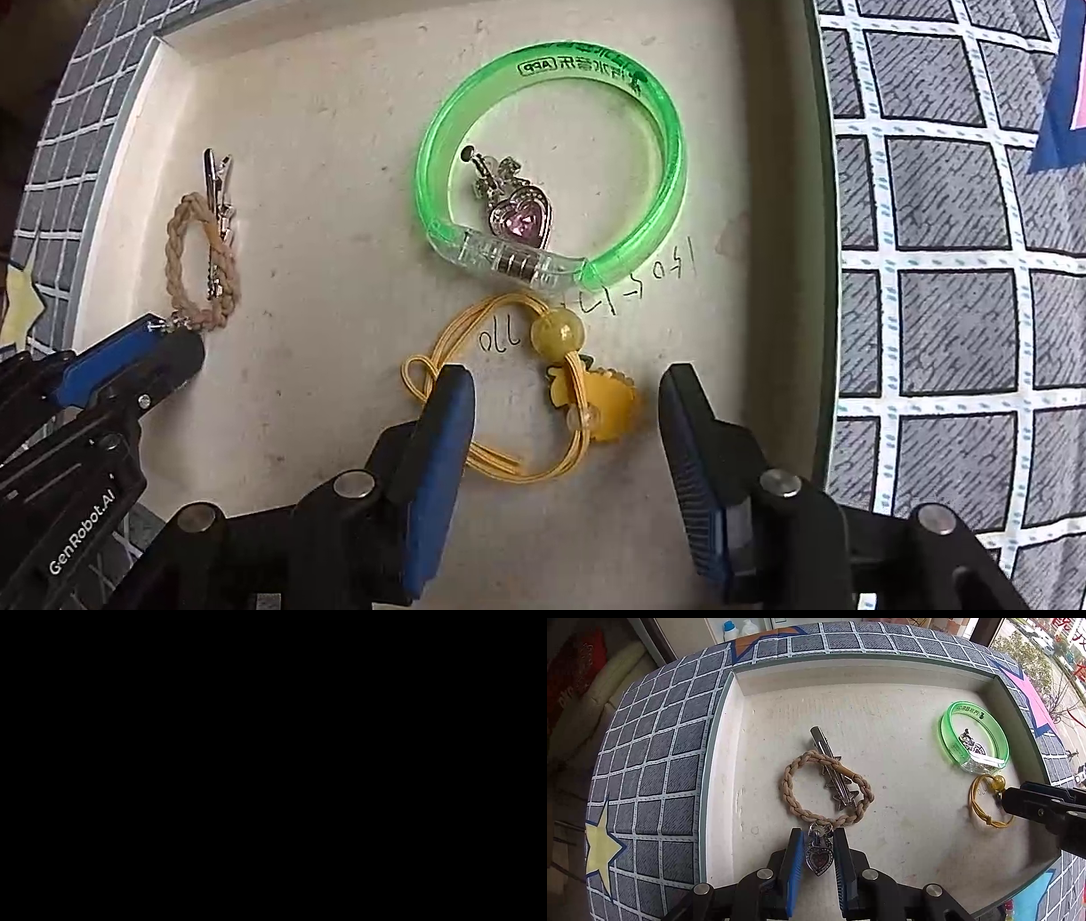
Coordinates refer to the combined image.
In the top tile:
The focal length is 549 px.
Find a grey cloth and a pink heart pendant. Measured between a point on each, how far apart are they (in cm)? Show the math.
Grey cloth: at (977, 216), depth ≈ 12.1 cm
Pink heart pendant: at (520, 216), depth ≈ 14.5 cm
Gap in the image plane ≈ 12.7 cm
Depth gap = 14.5 - 12.1 = 2.4 cm
Total distance = √(gap in the image plane² + depth gap²) = √(12.7² + 2.4²) = 12.9 cm
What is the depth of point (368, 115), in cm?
18.2
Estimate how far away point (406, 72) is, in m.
0.18
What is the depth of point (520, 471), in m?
0.13
